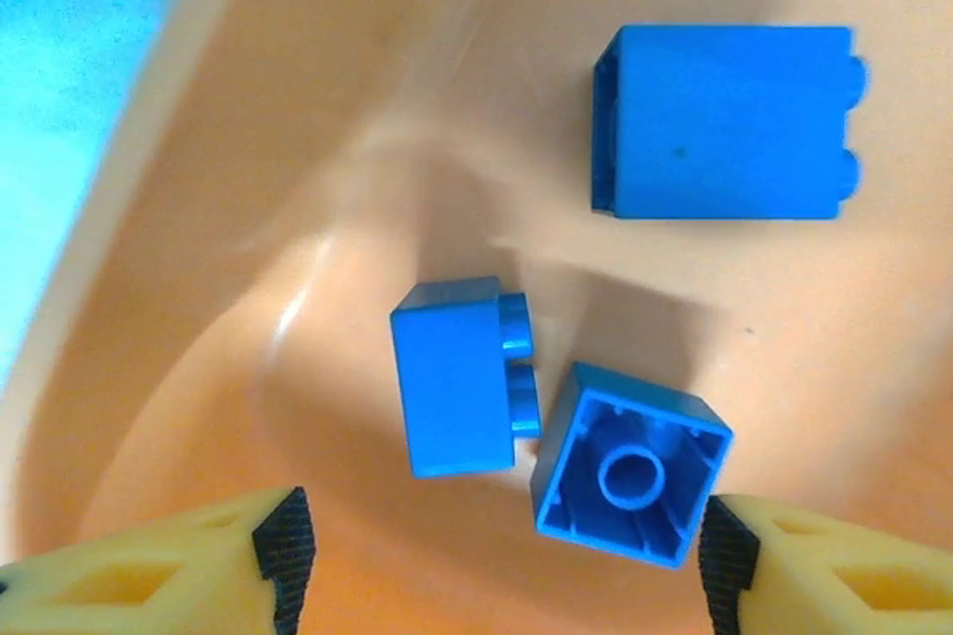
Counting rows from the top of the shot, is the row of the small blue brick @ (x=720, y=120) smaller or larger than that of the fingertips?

smaller

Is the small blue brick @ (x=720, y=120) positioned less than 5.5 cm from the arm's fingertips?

no

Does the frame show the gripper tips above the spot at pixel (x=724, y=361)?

no

